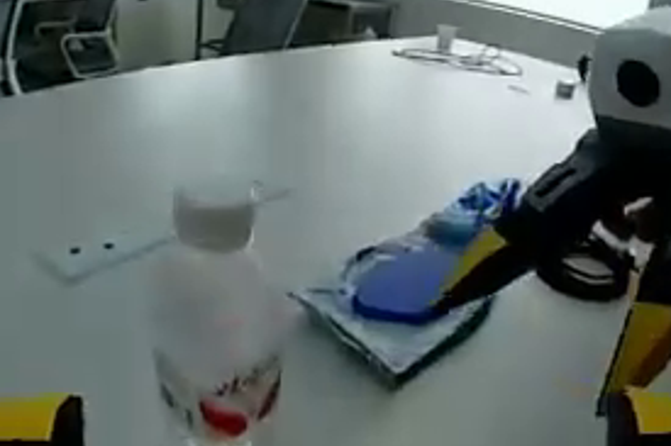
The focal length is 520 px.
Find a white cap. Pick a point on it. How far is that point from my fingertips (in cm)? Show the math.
Where the fingertips would meet: at (335, 373), depth ≈ 12.4 cm
White cap: at (215, 213), depth ≈ 18.6 cm
Ahead = object depth - fingertip depth = 18.6 - 12.4 = 6.2 cm
Right of the fingertips ≈ -4.5 cm
Down from the fingertips ≈ -3.6 cm
Straight-line distance = √(ahead² + right² + down²) = √(6.2² + (-4.5)² + (-3.6)²) = 8.5 cm
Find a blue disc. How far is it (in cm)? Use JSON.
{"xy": [398, 288], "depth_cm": 42.8}
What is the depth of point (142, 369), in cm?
31.7
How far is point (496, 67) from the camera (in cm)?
158.3
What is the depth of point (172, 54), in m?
3.581
